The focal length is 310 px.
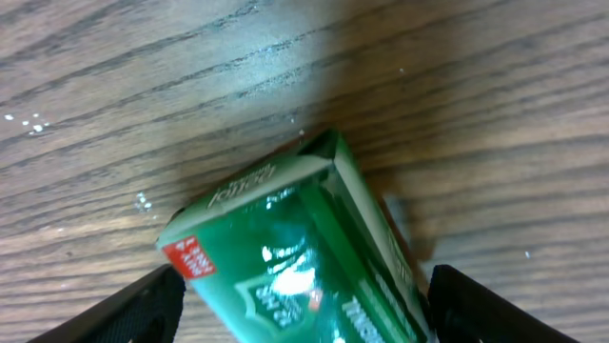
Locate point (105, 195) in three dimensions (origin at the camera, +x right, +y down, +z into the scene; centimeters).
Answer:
(-6.7, 0.9, 10.5)

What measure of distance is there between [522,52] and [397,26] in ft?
0.105

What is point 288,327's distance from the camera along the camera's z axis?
0.261 ft

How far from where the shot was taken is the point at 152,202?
0.343 ft

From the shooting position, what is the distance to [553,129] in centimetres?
8.4

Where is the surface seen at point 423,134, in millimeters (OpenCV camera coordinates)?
(34, -10, 87)

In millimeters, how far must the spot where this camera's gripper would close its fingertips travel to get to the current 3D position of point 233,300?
23

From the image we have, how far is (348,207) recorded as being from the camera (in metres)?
0.071

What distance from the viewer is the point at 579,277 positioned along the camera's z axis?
4.13 inches

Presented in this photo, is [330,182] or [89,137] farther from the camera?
[89,137]

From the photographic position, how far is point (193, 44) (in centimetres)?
8.1

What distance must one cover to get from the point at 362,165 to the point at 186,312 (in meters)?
0.096

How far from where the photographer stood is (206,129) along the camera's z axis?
91 millimetres

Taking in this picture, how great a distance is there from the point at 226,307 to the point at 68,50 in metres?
0.082

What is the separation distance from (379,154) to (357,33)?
0.034m

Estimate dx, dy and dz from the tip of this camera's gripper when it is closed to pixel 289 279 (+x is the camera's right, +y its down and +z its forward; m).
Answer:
(-0.003, -0.008, -0.020)

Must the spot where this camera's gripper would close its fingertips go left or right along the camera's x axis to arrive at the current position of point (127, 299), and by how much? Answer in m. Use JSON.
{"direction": "left", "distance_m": 0.039}

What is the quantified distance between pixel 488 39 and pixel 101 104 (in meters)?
0.107

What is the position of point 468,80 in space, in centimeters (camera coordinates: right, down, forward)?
(4.3, -2.3, 8.0)

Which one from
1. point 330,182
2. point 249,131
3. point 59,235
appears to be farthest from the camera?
point 59,235

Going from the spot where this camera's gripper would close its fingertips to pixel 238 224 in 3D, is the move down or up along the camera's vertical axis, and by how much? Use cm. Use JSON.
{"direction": "up", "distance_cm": 2.2}

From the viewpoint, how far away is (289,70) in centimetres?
8.2

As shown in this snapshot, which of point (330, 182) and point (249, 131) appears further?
point (249, 131)

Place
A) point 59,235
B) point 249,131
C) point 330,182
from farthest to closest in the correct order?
point 59,235
point 249,131
point 330,182

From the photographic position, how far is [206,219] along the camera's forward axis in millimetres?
77

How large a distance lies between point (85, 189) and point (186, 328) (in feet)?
0.234
